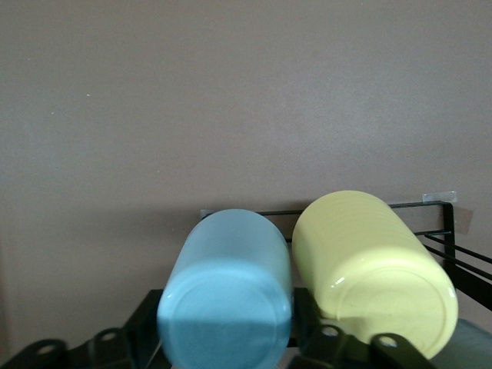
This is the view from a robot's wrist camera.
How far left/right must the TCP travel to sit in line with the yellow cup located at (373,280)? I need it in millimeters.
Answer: About 61mm to the right, I think.
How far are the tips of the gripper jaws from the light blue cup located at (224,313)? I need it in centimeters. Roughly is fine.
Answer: Something like 4cm.
